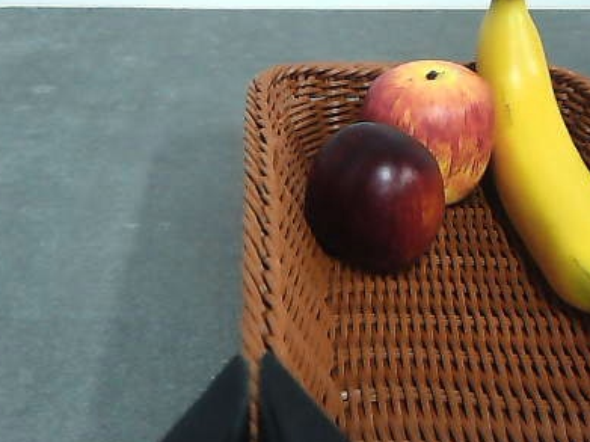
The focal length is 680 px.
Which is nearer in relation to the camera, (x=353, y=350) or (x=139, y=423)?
(x=139, y=423)

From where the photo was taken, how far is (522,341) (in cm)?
29.3

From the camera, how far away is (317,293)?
298 millimetres

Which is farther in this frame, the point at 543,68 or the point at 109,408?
the point at 543,68

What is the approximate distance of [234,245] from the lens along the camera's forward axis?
13.89 inches

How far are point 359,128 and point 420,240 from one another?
0.057 metres

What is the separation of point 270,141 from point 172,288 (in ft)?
0.276

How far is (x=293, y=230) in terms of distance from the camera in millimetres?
289

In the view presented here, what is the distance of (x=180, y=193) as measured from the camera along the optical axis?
392 millimetres

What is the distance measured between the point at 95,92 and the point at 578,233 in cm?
35.8

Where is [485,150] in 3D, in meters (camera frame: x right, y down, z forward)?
(0.095, -0.036, 0.349)

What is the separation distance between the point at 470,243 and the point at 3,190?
0.260 meters

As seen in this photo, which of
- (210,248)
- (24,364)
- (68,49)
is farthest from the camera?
(68,49)

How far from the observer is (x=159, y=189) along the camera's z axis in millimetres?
396

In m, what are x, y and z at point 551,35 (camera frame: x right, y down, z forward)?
(0.236, -0.172, 0.649)

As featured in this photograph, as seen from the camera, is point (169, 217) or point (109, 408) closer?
point (109, 408)

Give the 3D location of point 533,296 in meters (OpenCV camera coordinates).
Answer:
(0.107, 0.034, 0.318)

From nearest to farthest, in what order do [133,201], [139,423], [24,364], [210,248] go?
1. [139,423]
2. [24,364]
3. [210,248]
4. [133,201]

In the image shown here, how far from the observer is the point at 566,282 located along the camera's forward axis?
0.296 meters

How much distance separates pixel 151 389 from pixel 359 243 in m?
0.110

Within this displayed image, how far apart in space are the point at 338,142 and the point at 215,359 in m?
0.111

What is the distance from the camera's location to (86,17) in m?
0.672

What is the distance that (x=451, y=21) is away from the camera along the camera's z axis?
0.677 meters
